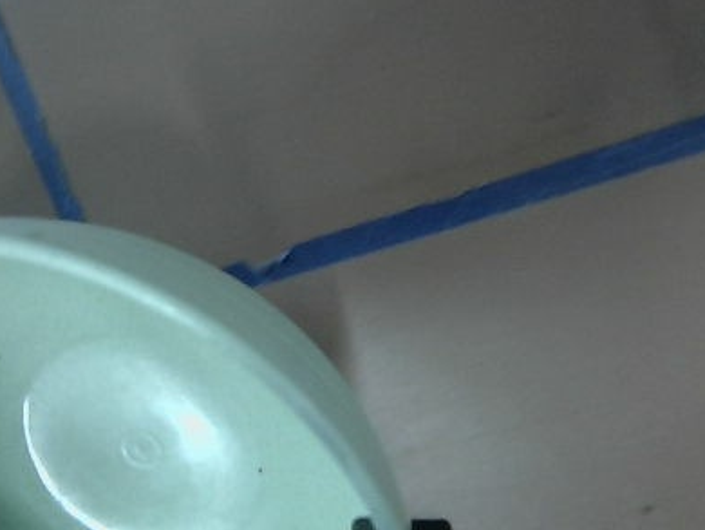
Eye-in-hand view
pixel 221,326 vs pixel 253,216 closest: Pixel 221,326.
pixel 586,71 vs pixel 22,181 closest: Pixel 586,71.
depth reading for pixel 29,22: 28.0 cm.
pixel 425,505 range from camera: 28.5 cm.
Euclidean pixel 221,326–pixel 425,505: 16.4 cm.
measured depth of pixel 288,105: 26.5 cm.
